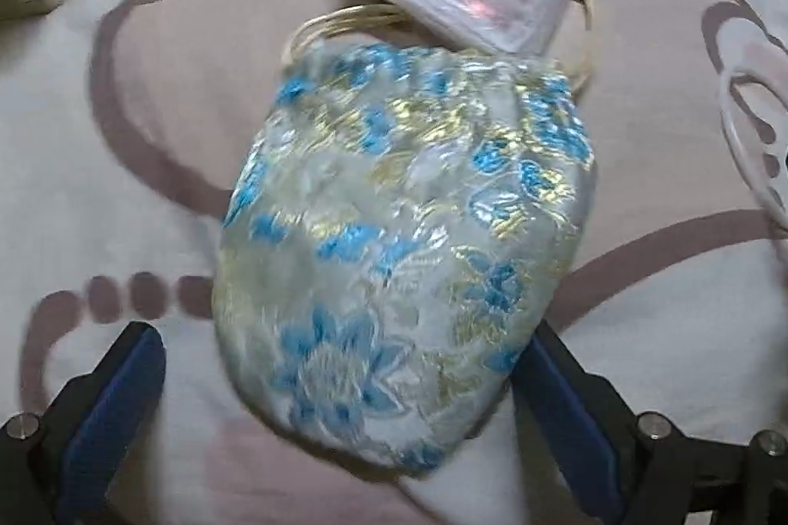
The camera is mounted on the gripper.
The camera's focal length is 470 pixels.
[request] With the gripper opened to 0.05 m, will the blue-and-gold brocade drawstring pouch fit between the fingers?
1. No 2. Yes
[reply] 1
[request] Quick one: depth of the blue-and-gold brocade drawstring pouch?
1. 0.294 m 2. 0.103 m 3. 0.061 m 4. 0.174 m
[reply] 2
